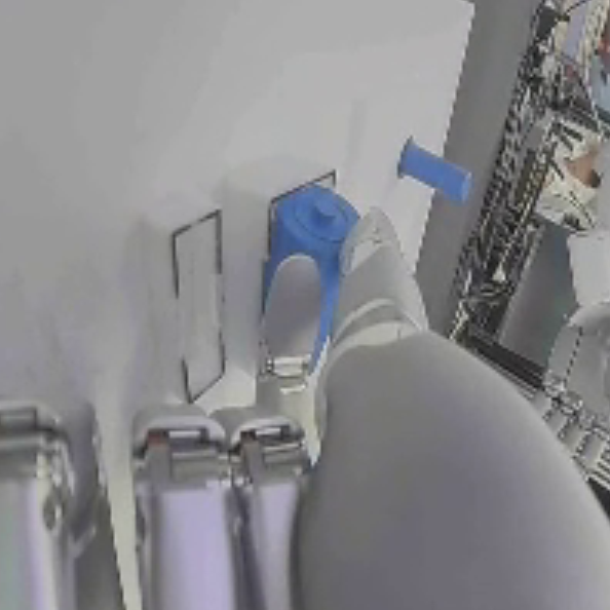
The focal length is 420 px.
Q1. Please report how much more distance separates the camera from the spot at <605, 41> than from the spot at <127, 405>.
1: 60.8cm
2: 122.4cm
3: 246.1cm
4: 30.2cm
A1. 1: 60.8cm

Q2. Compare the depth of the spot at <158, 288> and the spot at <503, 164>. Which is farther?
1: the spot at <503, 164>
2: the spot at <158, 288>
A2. 1: the spot at <503, 164>

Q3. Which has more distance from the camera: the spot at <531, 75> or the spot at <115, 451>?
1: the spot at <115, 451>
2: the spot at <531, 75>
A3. 2: the spot at <531, 75>

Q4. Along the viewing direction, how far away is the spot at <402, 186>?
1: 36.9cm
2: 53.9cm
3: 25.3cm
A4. 3: 25.3cm

